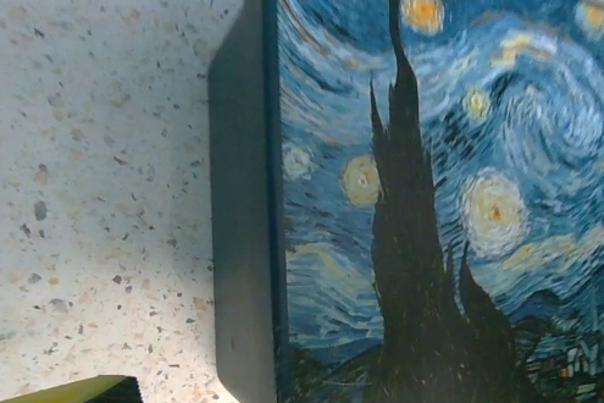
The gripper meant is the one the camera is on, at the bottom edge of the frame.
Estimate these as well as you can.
### To grab the painted tin at pixel (487, 216), do I steer left or right?
right

### in gripper frame, up/down to the painted tin at pixel (487, 216) in mm? Just the number. Count up as positive.
19

### Would the painted tin at pixel (487, 216) remain out ahead of the end effector after it moves 20 mm forward?
yes

